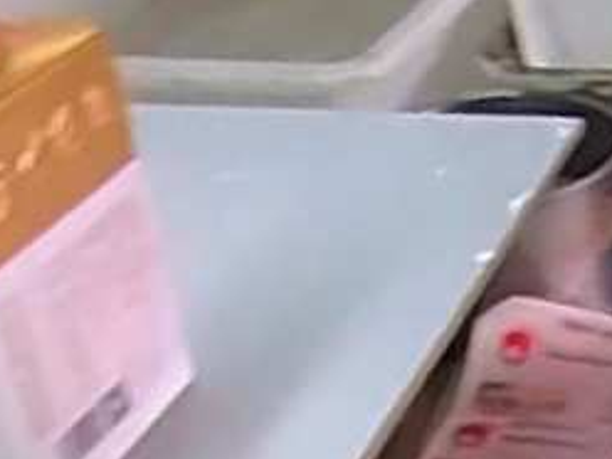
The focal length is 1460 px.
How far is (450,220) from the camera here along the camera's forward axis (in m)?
0.70

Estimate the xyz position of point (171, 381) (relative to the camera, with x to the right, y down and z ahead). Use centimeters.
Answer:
(-4.7, 5.3, 51.1)

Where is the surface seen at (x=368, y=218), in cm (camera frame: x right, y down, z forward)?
(3.1, -0.5, 71.0)

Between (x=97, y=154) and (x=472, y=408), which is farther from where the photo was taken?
(x=472, y=408)

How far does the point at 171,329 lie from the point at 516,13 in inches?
16.69

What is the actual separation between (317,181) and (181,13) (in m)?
0.60

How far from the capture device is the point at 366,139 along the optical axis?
0.69 meters

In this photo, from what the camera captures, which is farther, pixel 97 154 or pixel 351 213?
pixel 351 213

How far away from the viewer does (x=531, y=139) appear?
665 mm

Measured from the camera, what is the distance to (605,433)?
65.5 centimetres

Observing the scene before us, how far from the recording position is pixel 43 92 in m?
0.44

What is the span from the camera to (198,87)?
2.611 ft

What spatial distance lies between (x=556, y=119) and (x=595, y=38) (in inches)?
14.58

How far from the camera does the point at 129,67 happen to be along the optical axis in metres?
0.80

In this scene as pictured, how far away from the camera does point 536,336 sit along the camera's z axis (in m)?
0.71

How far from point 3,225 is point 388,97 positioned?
382 mm

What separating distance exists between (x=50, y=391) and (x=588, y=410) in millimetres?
299

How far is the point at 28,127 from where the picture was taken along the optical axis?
43.6cm

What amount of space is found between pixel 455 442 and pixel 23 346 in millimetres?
279

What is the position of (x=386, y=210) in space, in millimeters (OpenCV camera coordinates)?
(39, -9, 705)
